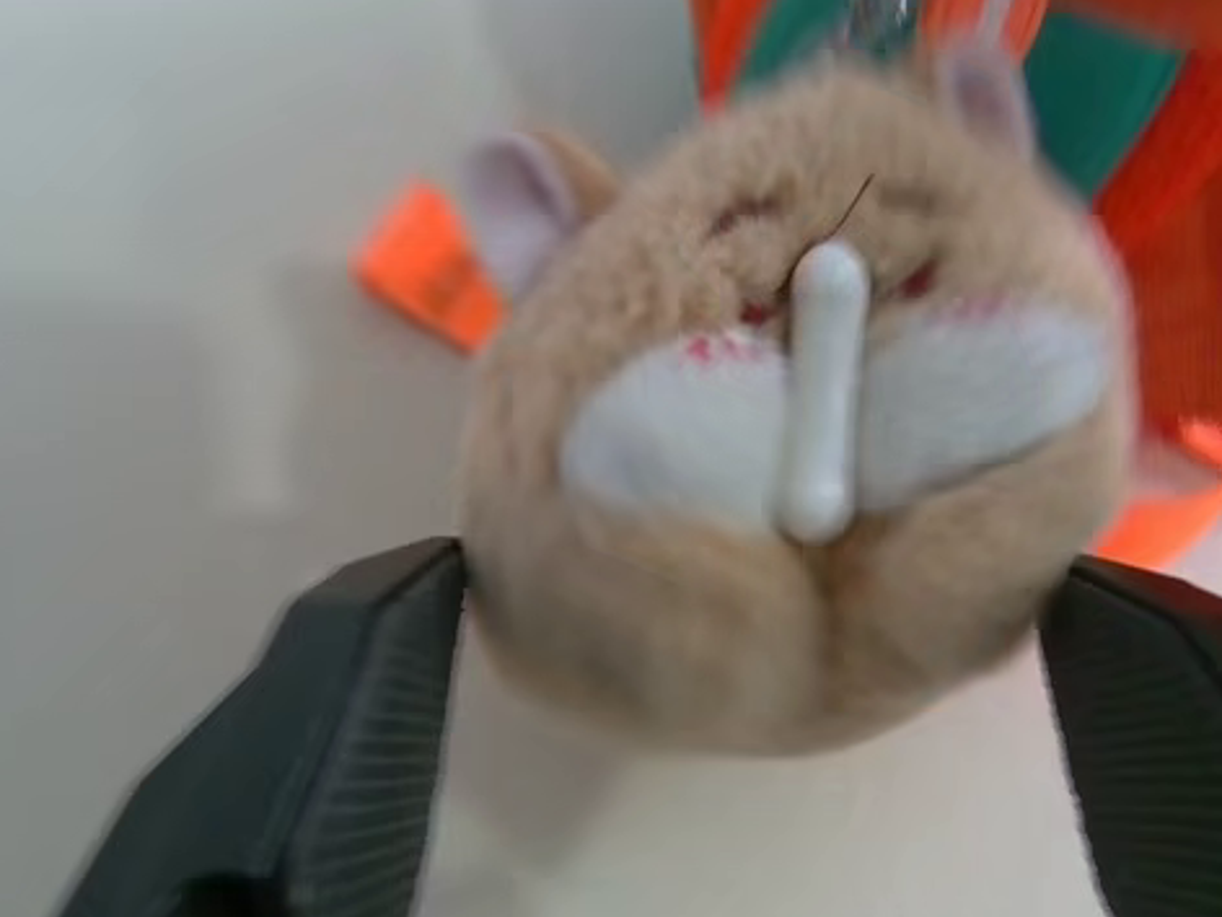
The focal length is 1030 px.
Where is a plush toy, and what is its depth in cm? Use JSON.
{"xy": [793, 467], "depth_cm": 8.9}
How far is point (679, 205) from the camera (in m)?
0.096
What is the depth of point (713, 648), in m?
0.089
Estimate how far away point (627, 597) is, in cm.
8.9
